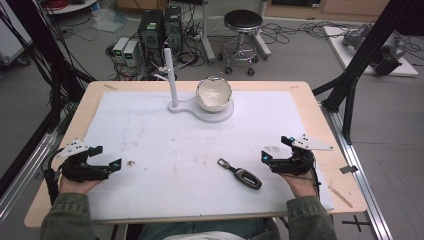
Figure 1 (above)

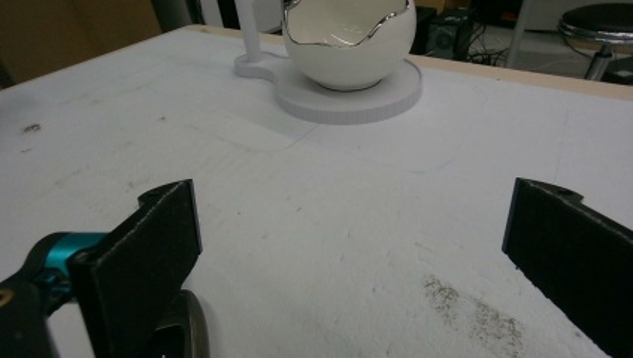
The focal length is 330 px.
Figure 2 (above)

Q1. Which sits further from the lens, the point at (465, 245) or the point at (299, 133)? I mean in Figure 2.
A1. the point at (299, 133)

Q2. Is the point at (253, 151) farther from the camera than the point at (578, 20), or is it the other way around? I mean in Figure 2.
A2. the point at (578, 20)

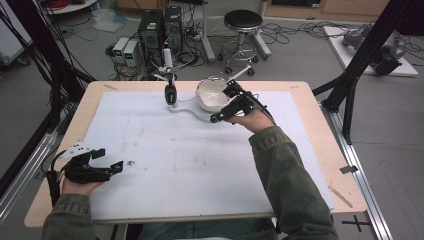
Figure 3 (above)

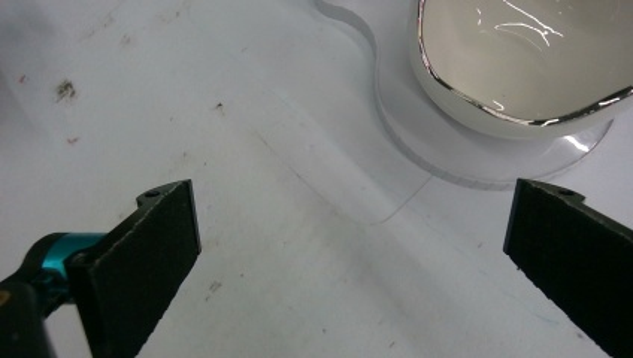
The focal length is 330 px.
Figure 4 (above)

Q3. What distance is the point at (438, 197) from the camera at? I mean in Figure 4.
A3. 23.2 centimeters

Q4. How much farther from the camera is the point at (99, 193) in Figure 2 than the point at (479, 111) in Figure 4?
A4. 9.4 centimeters

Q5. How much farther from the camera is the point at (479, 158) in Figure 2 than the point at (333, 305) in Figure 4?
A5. 4.4 centimeters

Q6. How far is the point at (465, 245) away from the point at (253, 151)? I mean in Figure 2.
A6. 19.0 centimeters

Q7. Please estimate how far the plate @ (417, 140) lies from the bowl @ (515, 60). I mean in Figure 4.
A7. 9.2 centimeters

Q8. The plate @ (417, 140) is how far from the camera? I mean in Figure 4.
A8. 23.0 centimeters

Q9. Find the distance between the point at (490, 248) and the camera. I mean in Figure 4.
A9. 21.8 centimeters

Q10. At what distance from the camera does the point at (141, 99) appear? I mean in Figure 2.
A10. 40.8 centimeters

